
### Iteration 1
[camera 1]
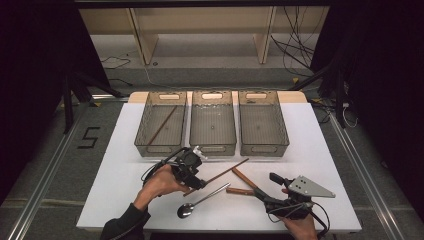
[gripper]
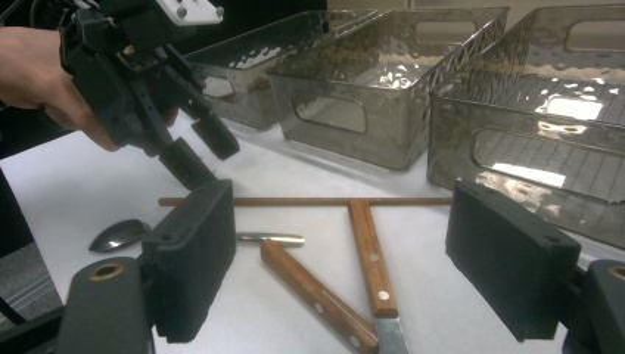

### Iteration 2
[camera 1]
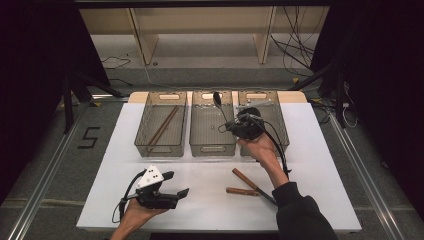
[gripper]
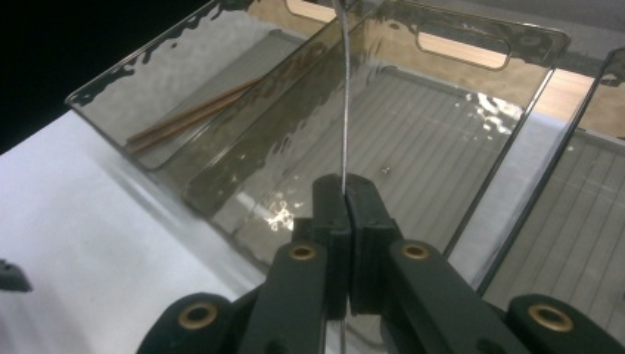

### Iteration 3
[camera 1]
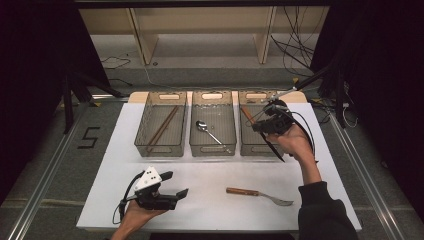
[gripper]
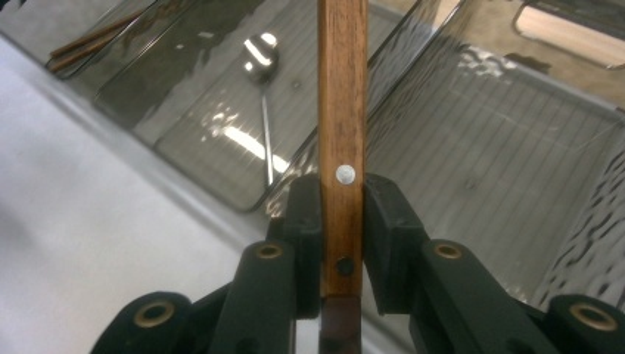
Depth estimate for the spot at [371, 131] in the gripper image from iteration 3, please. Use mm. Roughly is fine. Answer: The distance from the camera to the spot at [371, 131] in the gripper image from iteration 3 is 218 millimetres.
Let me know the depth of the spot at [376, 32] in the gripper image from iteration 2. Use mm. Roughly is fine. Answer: The camera sees the spot at [376, 32] in the gripper image from iteration 2 at a depth of 324 millimetres.
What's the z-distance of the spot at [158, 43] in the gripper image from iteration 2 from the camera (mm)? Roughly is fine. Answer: The estimated depth of the spot at [158, 43] in the gripper image from iteration 2 from the camera is 328 millimetres.
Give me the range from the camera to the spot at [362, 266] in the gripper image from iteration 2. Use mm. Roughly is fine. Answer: The distance between the lens and the spot at [362, 266] in the gripper image from iteration 2 is 76 millimetres.
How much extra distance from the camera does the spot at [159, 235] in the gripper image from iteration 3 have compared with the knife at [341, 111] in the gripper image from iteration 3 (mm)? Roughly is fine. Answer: The front-to-back separation from the knife at [341, 111] in the gripper image from iteration 3 back to the spot at [159, 235] in the gripper image from iteration 3 is 181 millimetres.
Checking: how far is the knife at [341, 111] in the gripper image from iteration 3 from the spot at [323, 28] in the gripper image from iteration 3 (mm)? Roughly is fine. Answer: The spot at [323, 28] in the gripper image from iteration 3 lies at a distance from the knife at [341, 111] in the gripper image from iteration 3 of about 23 millimetres.
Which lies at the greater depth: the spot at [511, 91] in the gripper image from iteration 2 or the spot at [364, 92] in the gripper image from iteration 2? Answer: Between the spot at [511, 91] in the gripper image from iteration 2 and the spot at [364, 92] in the gripper image from iteration 2, the object deeper in the scene is the spot at [364, 92] in the gripper image from iteration 2.
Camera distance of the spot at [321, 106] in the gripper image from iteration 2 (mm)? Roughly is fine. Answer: From the look of it, the spot at [321, 106] in the gripper image from iteration 2 is 304 millimetres from the camera.
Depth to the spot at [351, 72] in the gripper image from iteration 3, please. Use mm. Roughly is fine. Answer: The distance from the camera to the spot at [351, 72] in the gripper image from iteration 3 is 82 millimetres.
